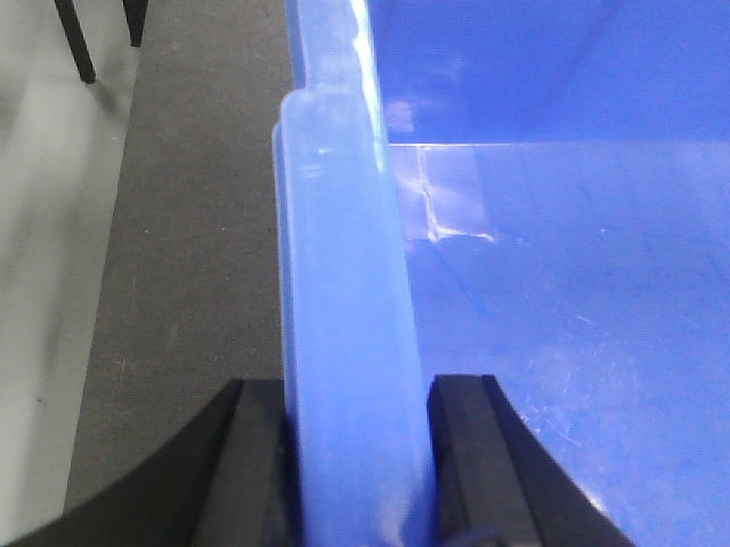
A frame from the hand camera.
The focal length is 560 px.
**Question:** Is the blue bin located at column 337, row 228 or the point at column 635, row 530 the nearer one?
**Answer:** The blue bin located at column 337, row 228

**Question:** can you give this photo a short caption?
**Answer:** gripper up close to shiny blue plastic

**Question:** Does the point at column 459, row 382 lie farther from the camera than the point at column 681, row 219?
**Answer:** No

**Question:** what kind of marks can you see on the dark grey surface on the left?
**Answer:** faint scuffs and small specks

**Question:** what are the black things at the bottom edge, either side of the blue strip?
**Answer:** the gripper's fingers

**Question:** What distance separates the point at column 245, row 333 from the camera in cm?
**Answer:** 46.5 centimeters

